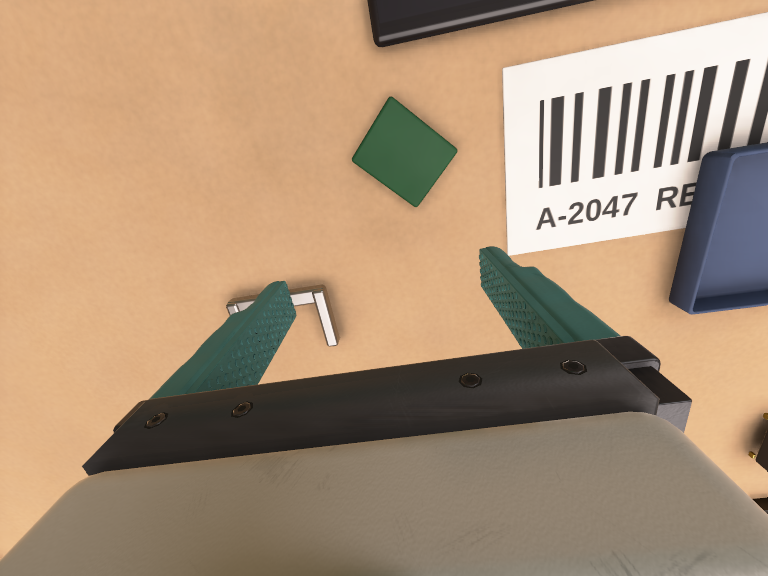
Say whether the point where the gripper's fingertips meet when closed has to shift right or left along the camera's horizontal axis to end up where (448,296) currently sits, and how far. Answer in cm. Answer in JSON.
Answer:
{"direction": "right", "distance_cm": 5.6}

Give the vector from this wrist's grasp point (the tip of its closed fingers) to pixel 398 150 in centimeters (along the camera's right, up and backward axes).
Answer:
(1.1, 9.5, -4.0)

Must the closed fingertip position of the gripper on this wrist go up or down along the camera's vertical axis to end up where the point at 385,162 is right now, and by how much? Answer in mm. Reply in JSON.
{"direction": "up", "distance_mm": 88}

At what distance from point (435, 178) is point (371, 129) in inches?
2.22

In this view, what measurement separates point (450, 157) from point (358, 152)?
2.58 inches

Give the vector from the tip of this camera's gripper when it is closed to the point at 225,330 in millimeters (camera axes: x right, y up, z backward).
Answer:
(-67, -20, 50)

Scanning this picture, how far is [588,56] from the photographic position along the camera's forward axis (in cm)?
20.4

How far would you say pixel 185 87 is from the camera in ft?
0.716

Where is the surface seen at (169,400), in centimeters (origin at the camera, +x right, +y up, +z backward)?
(-5.3, -2.8, -7.9)

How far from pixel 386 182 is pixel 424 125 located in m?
0.046

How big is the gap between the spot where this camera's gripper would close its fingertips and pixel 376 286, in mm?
88

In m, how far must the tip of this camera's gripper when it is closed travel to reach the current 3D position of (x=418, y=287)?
0.092

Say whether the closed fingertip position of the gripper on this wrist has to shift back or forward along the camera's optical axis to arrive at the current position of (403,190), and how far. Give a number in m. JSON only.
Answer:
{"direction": "forward", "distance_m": 0.051}

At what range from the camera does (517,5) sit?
0.189 meters

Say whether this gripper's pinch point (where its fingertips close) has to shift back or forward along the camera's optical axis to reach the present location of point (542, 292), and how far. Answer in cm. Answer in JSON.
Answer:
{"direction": "back", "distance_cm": 6.9}

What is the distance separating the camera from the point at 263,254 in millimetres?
264

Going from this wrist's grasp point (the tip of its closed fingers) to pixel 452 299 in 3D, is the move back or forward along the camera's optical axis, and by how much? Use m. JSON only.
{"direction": "forward", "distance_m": 0.091}

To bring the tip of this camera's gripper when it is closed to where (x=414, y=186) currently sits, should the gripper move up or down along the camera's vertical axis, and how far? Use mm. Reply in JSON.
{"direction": "up", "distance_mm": 72}

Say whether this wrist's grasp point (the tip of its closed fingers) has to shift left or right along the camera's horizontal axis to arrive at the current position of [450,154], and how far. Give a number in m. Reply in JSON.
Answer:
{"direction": "right", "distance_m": 0.047}

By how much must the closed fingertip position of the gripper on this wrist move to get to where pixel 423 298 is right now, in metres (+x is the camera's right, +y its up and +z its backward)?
(0.035, -0.012, -0.091)
